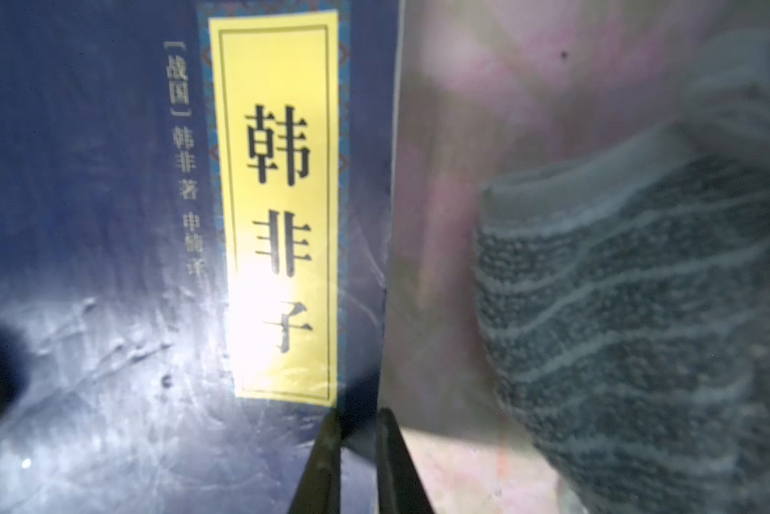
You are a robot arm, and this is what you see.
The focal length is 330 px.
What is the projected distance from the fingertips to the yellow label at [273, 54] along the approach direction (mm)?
The forward distance from the fingertips along the gripper's axis to the yellow label is 16 mm.

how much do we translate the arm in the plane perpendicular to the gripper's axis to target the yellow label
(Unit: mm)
To aim the arm at the yellow label, jog it 20 mm left and 88 mm up.

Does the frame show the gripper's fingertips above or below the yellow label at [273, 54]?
In the frame, the gripper's fingertips are below the yellow label at [273, 54].

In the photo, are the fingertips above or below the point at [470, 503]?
The fingertips appear above the point at [470, 503] in the photo.

